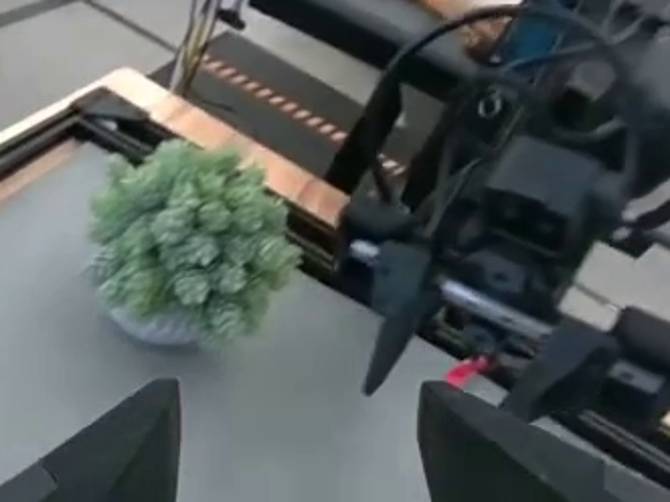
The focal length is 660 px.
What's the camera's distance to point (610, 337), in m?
roughly 0.315 meters
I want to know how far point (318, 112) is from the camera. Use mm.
roughly 2851 millimeters
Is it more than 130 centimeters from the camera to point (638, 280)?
yes
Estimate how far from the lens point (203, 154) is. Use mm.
roughly 434 millimeters
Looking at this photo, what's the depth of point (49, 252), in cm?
roughly 48.1 centimeters
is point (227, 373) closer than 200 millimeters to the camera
no
